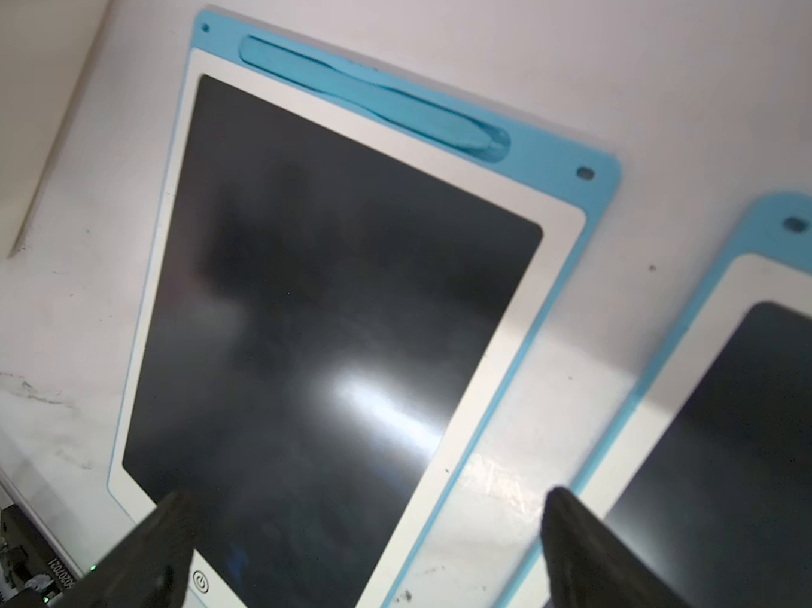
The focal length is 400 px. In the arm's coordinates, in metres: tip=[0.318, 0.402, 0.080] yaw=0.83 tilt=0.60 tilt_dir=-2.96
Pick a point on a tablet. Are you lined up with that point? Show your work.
Tablet: at (376, 222)
Spot straight below the gripper: (449, 420)
Offset right in the picture ~ -0.029 m
Offset up in the picture ~ 0.069 m
Picture right, in the arm's axes = (cos(yaw), sin(yaw)) = (cos(0.83), sin(0.83)) = (0.675, 0.738)
Picture up, in the arm's axes = (-sin(yaw), cos(yaw)) = (-0.738, 0.675)
Move = offset right * picture right + offset up * picture up = -0.029 * (0.675, 0.738) + 0.069 * (-0.738, 0.675) = (-0.070, 0.025) m
New position = tip + move = (0.318, 0.402) + (-0.070, 0.025) = (0.248, 0.427) m
Length of the move = sqrt((-0.070)**2 + 0.025**2) = 0.074 m
Lined up (within 0.02 m)? 0.074 >= 0.02, so no
